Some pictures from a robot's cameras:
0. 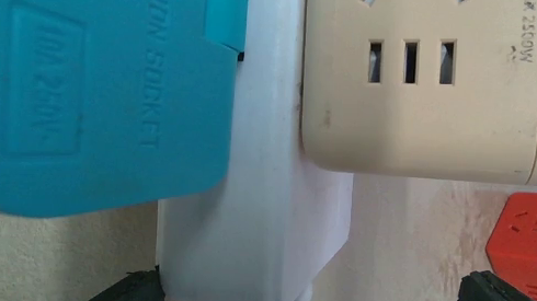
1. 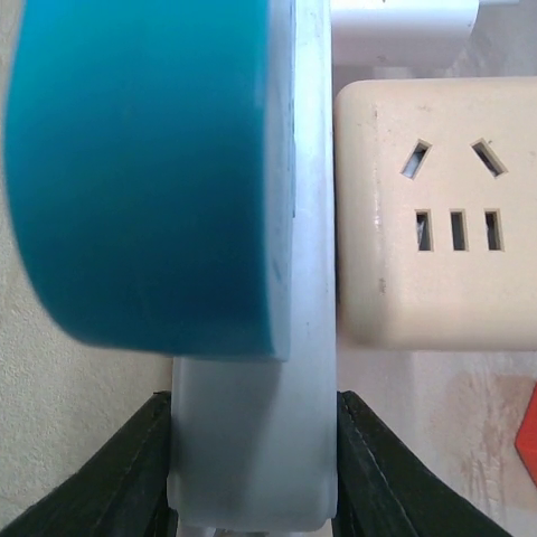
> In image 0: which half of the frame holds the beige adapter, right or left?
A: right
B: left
A
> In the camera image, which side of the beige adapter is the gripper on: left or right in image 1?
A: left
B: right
A
